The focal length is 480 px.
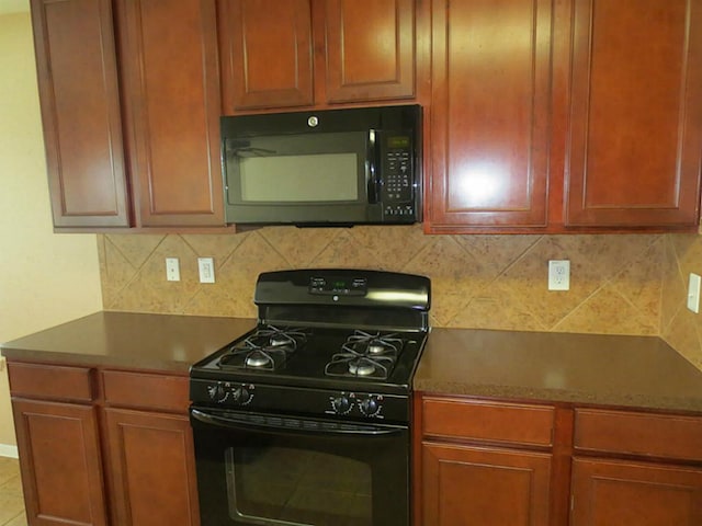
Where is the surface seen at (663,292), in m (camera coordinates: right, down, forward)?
(1.19, 0.11, 1.83)

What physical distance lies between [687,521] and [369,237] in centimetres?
142

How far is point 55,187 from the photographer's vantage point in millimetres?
2072

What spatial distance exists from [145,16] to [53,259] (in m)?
1.45

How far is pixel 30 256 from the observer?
8.70 feet

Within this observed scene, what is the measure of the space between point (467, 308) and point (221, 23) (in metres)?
1.49

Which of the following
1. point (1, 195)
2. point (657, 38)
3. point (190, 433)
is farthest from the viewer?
point (1, 195)

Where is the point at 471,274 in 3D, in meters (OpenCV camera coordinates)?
(0.50, 0.05, 2.00)

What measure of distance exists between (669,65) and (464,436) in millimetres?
1317

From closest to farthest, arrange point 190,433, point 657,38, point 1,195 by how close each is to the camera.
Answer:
point 657,38 → point 190,433 → point 1,195

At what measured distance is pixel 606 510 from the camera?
4.69 feet

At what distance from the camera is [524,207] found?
165 centimetres

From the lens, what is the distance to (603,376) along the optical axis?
149 cm

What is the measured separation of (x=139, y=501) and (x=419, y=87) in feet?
6.17

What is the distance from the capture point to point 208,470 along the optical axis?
1678 millimetres

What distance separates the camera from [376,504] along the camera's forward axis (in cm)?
153

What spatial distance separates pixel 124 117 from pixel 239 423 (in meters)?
1.31

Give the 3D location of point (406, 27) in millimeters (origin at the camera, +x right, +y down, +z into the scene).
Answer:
(191, -809, 1648)

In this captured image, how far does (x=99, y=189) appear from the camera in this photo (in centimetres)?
203

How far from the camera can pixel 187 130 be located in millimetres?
1894

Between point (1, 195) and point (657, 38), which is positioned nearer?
point (657, 38)

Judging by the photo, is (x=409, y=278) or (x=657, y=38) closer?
(x=657, y=38)

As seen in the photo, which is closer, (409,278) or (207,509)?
(207,509)
